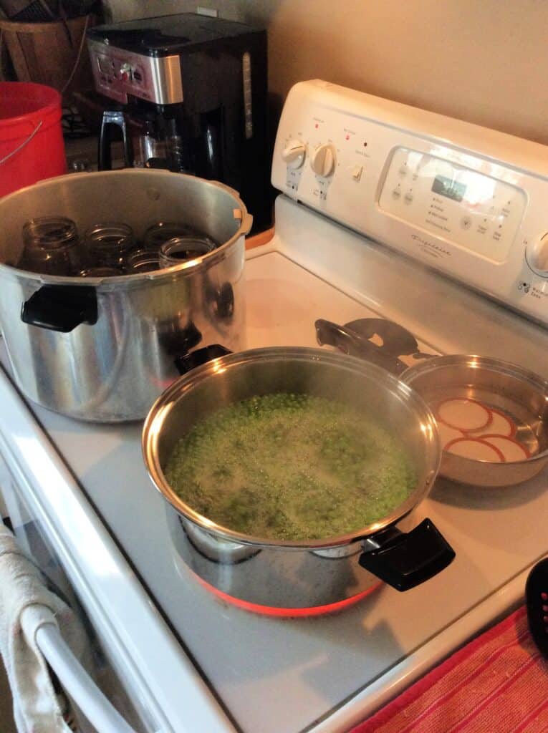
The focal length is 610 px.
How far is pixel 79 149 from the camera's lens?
1300 mm

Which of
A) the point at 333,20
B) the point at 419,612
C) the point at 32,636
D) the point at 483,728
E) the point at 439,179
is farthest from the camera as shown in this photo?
the point at 333,20

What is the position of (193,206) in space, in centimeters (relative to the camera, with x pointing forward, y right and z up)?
(80, -11, 21)

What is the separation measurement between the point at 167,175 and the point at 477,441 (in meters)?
0.50

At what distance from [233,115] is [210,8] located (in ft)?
1.00

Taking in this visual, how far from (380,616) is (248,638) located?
0.11 m

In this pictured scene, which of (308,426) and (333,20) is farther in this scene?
(333,20)

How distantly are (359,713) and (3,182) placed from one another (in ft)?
3.01

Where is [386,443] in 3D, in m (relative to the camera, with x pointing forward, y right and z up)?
(0.56, 0.10, -0.07)

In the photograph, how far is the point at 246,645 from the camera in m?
0.47

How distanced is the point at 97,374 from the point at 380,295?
0.42m

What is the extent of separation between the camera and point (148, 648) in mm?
460

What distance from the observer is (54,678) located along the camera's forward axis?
645mm

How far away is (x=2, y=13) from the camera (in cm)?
137

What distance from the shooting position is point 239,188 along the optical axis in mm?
1060

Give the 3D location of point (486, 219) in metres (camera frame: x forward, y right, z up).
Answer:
(0.66, 0.23, 0.16)

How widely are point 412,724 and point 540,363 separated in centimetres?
43

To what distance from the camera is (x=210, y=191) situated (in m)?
0.77

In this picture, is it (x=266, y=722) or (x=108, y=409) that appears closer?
(x=266, y=722)

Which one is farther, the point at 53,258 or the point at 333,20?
the point at 333,20

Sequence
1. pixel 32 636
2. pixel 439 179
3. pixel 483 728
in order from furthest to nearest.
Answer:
pixel 439 179 → pixel 32 636 → pixel 483 728

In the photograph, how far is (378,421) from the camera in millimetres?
584

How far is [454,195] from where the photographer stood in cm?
69
